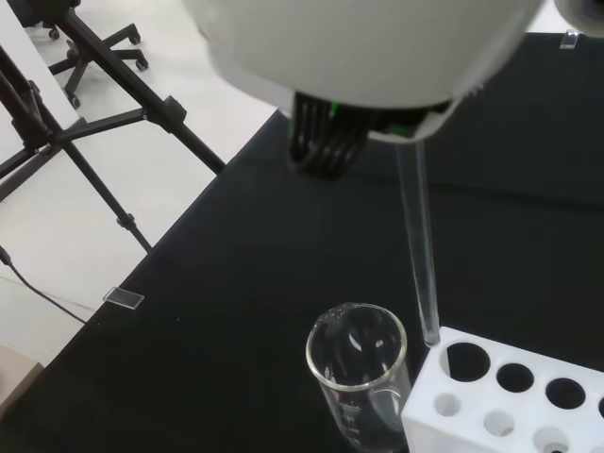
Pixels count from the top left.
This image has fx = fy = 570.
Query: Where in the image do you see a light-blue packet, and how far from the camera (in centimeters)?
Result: No light-blue packet visible.
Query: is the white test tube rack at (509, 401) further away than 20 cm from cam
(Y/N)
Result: Y.
